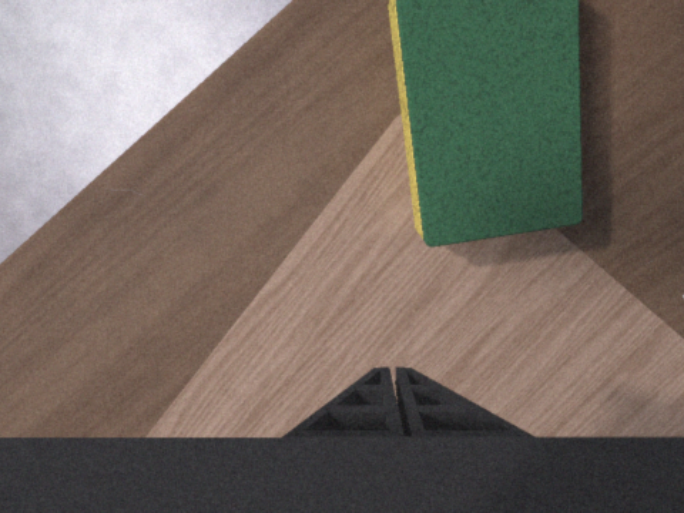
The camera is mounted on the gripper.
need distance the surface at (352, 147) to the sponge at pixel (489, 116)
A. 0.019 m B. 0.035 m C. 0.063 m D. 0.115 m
C
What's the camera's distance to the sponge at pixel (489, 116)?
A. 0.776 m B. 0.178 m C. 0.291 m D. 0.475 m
B
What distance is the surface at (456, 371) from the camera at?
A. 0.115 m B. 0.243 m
B
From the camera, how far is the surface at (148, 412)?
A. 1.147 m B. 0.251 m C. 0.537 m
B
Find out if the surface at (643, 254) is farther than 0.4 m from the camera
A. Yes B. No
B
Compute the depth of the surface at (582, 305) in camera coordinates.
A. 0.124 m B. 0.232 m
B
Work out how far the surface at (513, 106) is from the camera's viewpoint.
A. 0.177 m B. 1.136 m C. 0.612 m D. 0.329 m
A
